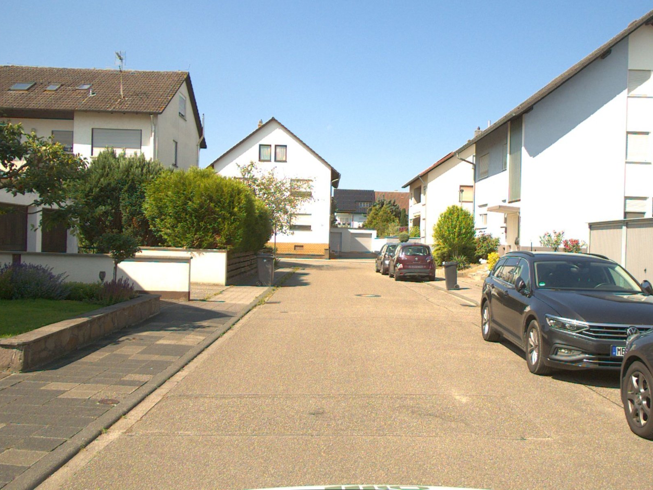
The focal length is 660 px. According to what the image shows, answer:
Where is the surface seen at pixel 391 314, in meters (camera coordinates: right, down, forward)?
(1.39, 1.42, 14.10)

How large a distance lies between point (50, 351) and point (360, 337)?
475cm

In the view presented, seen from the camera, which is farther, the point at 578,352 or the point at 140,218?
the point at 140,218

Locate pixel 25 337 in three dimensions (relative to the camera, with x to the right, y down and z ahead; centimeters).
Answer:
(-366, 107, 812)

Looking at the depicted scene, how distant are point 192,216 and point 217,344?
1226 cm

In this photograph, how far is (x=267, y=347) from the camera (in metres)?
9.80

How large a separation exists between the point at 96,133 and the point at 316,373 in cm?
2859

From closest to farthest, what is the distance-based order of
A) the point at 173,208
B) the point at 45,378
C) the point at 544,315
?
the point at 45,378 → the point at 544,315 → the point at 173,208

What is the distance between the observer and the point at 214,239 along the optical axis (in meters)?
21.9

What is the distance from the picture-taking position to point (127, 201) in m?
23.0

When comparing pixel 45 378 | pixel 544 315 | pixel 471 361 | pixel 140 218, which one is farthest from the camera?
pixel 140 218

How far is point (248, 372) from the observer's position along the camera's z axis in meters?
7.94

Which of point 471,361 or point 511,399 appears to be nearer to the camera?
point 511,399

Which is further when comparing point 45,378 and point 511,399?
point 45,378

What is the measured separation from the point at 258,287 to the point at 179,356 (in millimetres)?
13452

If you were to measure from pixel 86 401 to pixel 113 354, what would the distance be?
2.48 metres

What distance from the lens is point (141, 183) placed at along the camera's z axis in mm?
22930

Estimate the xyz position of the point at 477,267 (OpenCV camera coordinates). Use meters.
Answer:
(7.37, 1.03, 31.99)

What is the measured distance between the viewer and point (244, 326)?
12.3 m

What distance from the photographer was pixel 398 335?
36.2ft

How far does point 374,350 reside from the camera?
31.2ft

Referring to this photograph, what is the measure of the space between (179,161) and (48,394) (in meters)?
32.3

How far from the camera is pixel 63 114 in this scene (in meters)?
33.3
